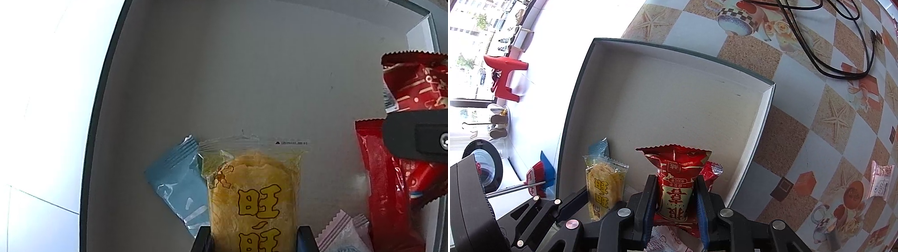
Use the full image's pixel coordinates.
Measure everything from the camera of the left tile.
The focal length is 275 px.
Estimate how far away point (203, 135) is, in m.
0.163
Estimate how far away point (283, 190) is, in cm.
10.7
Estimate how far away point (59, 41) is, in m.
0.166
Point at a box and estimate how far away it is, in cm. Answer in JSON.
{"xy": [260, 39], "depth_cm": 17.1}
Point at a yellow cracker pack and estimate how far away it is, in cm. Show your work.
Position in the image: (249, 231)
Edges: (211, 233), (295, 236)
Apparent size = sqrt((295 - 211)^2 + (236 - 233)^2) = 84 px
True size ≈ 3.4 cm
Distance from the camera = focal length * true size / apparent size = 275 * 3.4 / 84 = 11.1 cm
